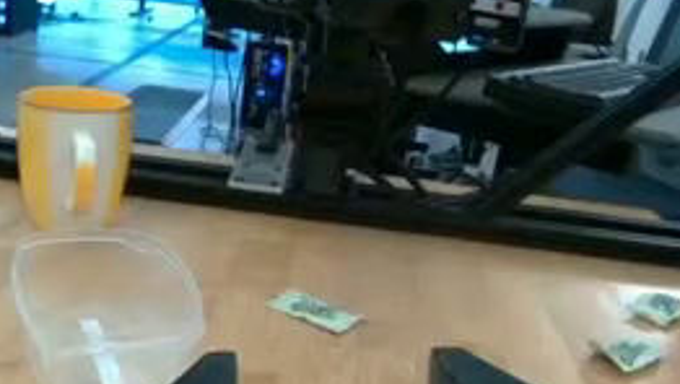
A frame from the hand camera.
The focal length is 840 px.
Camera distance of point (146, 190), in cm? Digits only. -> 74.0
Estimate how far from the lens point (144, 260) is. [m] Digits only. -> 0.526
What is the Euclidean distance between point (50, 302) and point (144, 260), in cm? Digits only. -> 6.4
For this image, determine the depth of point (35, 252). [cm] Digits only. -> 50.5
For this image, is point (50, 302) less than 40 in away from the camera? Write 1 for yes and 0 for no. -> 1
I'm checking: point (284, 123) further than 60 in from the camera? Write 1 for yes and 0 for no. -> 0
